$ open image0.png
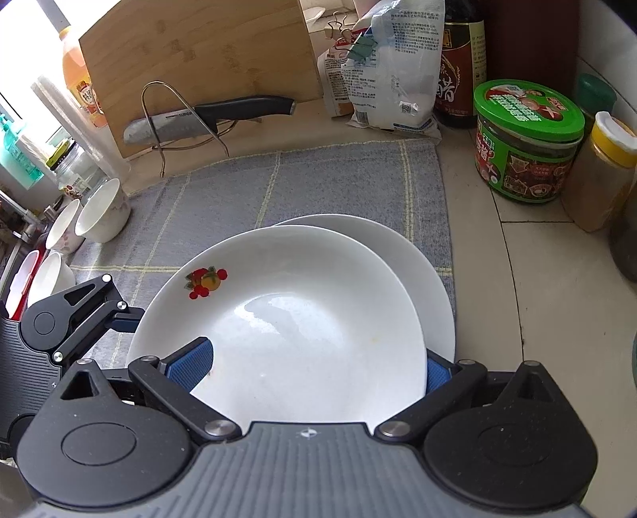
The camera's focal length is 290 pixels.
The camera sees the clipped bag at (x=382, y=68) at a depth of 0.236 metres.
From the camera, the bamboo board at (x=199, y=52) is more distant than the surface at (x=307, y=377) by 0.122 metres.
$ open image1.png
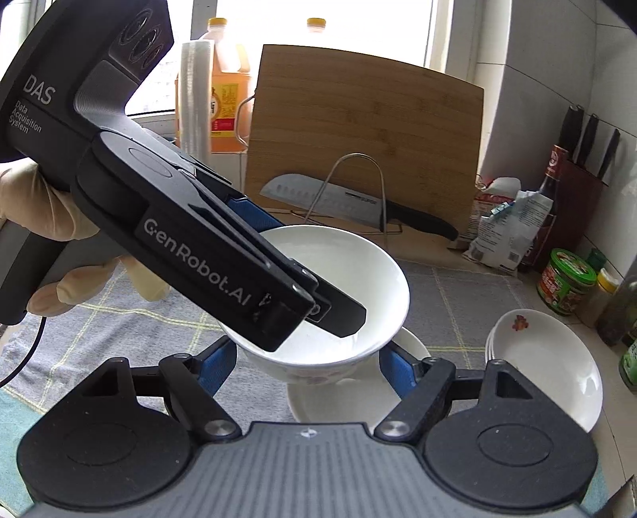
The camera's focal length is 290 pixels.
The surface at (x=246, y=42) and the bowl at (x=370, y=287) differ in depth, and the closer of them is the bowl at (x=370, y=287).
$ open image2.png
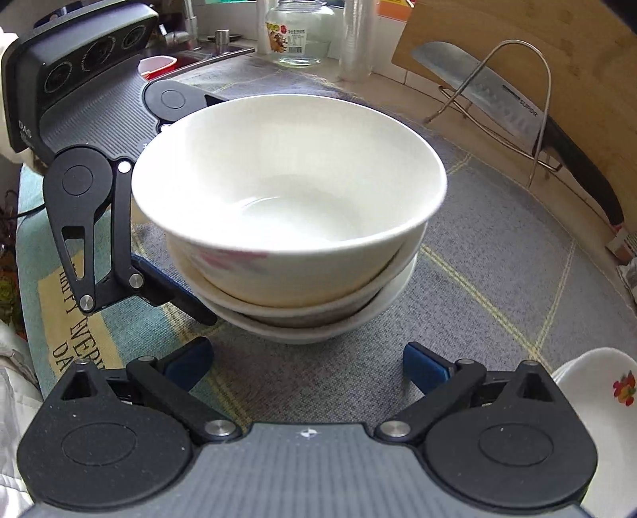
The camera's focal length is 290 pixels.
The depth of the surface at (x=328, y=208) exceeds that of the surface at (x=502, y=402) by 0.085 metres.
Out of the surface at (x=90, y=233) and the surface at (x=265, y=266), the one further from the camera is the surface at (x=90, y=233).
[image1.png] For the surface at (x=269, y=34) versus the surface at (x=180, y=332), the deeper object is the surface at (x=269, y=34).
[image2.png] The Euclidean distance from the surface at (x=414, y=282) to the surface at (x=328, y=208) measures 0.078 metres.
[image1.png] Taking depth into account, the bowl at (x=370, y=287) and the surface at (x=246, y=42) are 0.487 metres apart.
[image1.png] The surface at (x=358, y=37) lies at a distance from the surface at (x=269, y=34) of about 0.187 metres.
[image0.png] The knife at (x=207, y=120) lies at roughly 0.320 metres from the camera.
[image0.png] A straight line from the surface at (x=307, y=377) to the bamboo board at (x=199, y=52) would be 0.369 metres long.
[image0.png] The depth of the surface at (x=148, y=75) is 0.296 metres.
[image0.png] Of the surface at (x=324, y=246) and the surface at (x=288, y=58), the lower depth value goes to the surface at (x=324, y=246).
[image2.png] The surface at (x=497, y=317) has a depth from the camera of 0.166 metres.
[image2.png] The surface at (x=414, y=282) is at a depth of 0.179 metres.
